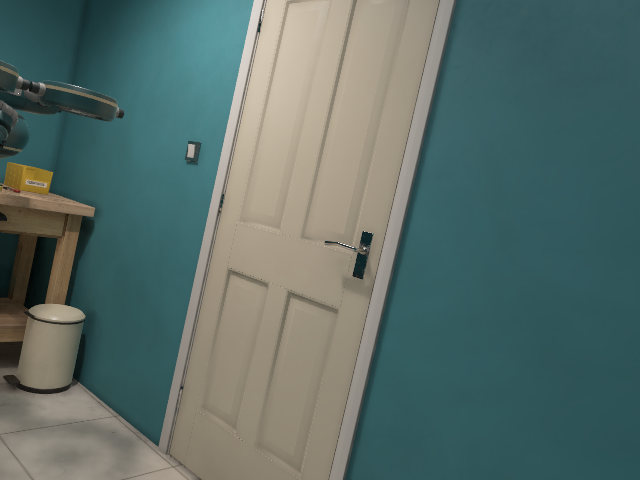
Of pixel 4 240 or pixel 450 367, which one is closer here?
pixel 450 367

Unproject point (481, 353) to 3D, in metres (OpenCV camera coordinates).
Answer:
(0.425, 0.299, 1.388)

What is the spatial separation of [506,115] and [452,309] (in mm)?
543

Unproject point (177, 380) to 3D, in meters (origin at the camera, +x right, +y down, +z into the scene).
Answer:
(-0.583, 0.574, 2.156)

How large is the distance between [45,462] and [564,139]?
2.021m

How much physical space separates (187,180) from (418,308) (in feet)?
4.034

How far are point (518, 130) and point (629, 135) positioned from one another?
26.0 centimetres

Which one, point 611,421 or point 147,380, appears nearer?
point 611,421

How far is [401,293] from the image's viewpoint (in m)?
1.558

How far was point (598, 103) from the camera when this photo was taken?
127.1 cm

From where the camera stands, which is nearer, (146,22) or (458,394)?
(458,394)

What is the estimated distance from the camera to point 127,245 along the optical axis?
2.522 meters

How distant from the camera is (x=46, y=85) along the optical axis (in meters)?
1.663

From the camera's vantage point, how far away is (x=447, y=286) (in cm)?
146.8

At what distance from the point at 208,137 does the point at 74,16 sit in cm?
149.8

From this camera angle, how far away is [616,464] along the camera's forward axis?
1171 mm

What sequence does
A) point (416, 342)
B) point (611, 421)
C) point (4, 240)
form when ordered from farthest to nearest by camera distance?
point (4, 240) → point (416, 342) → point (611, 421)

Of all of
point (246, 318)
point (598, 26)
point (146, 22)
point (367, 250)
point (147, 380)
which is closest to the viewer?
point (598, 26)

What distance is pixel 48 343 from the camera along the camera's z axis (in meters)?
2.436

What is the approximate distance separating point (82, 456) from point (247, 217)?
1.109 meters

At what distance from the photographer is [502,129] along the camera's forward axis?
4.643ft

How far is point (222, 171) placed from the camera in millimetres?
2113

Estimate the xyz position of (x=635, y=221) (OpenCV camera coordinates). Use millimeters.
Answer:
(716, -42, 1197)
